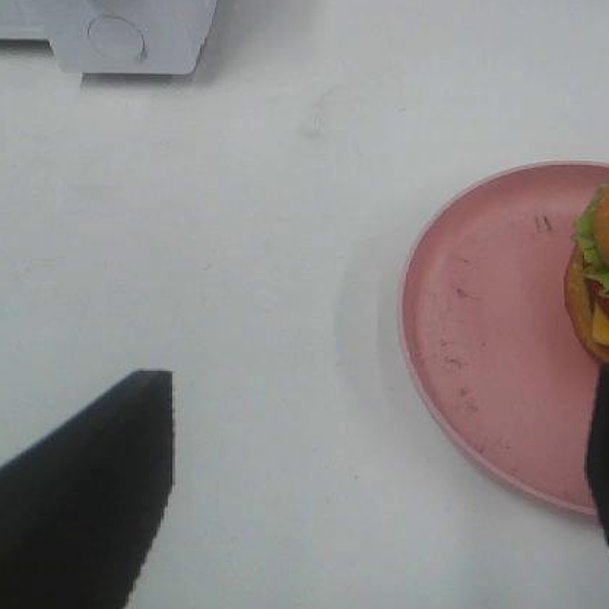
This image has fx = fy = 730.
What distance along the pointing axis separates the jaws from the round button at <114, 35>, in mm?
399
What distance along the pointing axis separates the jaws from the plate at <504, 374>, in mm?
227
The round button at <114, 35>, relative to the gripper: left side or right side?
left
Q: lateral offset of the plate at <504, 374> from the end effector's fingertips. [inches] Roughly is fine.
3 right
